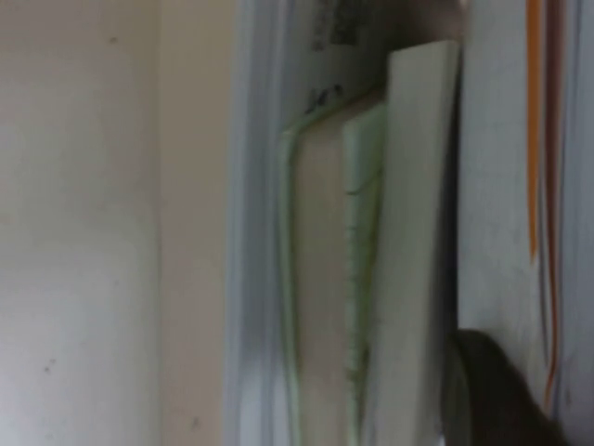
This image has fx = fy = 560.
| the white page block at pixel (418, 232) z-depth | 14.0 cm. |
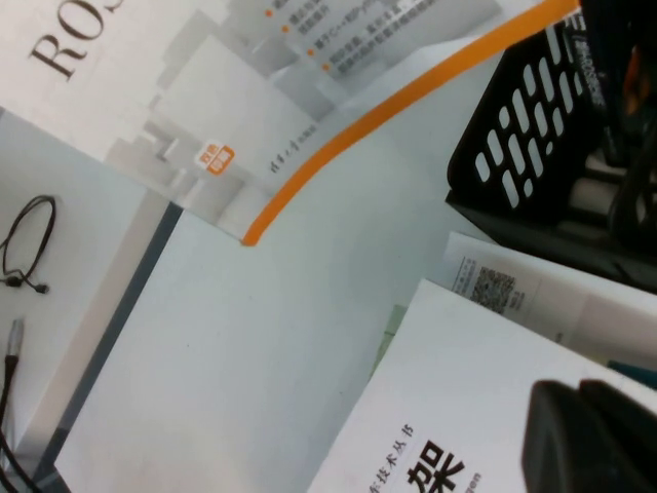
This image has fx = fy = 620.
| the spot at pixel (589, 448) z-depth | 9.0 cm. |
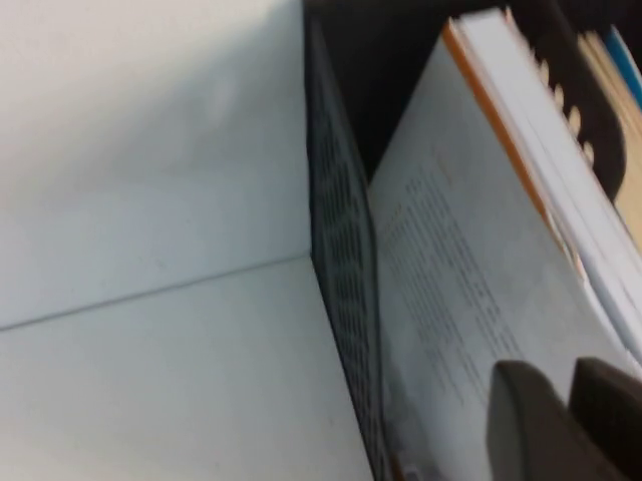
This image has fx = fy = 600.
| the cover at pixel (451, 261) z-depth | 28.0 cm. |
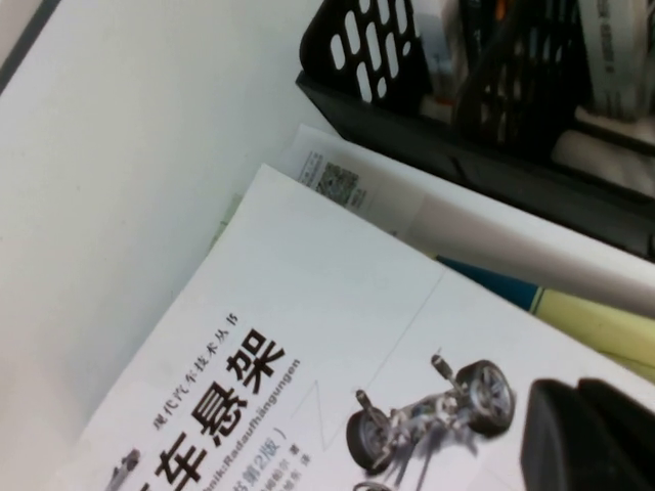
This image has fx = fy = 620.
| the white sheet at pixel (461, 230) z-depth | 28.2 cm. |
